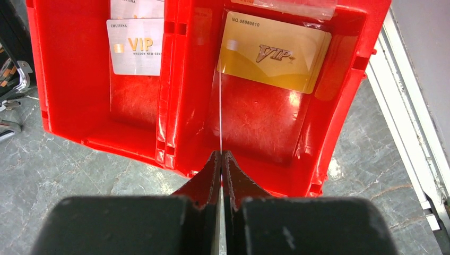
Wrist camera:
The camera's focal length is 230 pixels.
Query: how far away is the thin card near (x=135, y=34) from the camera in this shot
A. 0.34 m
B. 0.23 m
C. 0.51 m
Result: B
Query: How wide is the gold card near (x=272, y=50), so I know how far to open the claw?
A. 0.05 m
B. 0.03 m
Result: A
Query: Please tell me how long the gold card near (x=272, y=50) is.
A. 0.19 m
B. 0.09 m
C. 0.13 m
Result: B
